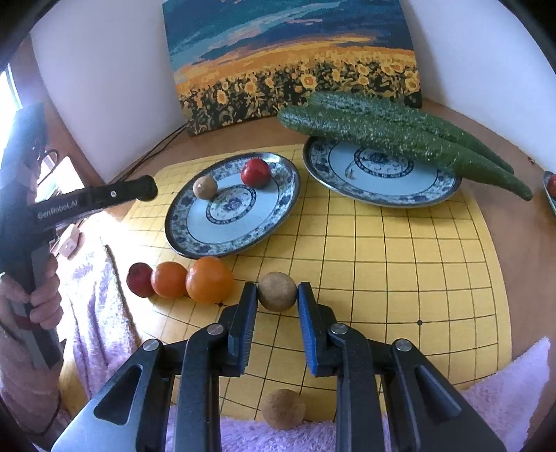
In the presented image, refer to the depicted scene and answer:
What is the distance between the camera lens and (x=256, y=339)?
0.423 ft

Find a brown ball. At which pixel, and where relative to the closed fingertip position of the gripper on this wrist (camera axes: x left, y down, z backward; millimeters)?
(277, 290), offset (2, -6, 21)

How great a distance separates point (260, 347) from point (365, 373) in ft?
0.289

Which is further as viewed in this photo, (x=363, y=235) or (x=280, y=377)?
(x=363, y=235)

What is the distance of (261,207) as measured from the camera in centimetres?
19.8

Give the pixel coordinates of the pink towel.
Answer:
[504, 389]

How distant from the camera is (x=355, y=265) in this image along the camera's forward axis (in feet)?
0.476

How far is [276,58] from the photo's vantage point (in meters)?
0.294

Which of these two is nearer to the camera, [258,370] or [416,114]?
[258,370]

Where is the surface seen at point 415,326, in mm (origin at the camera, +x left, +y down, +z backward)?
(-87, 59, -106)

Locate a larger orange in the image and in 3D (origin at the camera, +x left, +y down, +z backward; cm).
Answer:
[209,279], at (4.7, 3.1, -13.7)

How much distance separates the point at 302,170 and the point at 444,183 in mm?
152

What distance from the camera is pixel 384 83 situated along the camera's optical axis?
0.282 meters

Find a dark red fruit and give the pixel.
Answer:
[139,279]

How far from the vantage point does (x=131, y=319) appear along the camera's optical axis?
6.23 inches

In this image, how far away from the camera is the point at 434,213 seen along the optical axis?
0.497 feet

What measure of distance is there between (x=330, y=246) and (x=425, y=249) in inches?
3.03

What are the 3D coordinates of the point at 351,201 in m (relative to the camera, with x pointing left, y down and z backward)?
(-0.066, -0.028, -0.183)

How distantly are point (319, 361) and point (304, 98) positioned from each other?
39.7cm

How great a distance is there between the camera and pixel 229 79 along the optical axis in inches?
12.93

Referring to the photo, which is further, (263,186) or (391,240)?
(263,186)

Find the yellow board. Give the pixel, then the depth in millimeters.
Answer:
(400, 261), 137 millimeters
